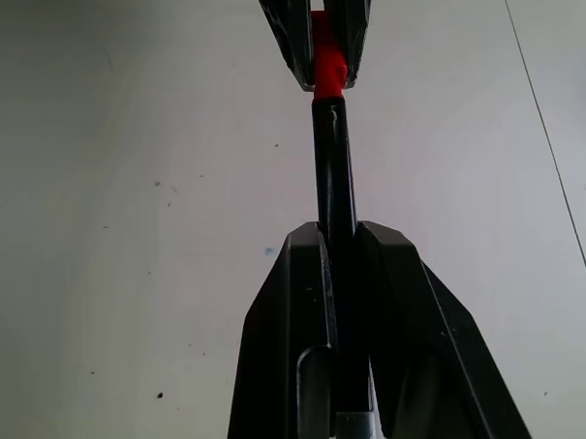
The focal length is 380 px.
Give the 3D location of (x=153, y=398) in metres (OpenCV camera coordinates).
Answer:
(-0.053, 0.068, 0.142)

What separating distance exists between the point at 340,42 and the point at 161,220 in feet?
0.361

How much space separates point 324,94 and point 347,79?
1.3 centimetres

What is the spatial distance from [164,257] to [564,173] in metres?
0.263

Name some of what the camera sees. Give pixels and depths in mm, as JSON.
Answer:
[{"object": "black marker", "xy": [335, 169], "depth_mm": 97}]

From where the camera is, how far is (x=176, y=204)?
177mm

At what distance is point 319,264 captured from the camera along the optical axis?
0.235 feet

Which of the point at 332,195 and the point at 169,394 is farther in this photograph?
the point at 169,394

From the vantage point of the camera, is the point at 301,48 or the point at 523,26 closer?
the point at 301,48

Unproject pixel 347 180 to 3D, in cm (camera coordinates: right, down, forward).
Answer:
(1.4, -1.0, 9.7)

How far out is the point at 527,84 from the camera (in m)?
0.295

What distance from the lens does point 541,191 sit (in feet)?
0.823

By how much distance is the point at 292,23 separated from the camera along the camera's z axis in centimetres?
10.2

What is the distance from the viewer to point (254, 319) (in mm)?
65

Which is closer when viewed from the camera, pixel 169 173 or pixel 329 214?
pixel 329 214

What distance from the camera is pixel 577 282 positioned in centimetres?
23.3

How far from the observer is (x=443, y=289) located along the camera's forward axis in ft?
0.222

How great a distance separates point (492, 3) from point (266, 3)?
31.2 centimetres
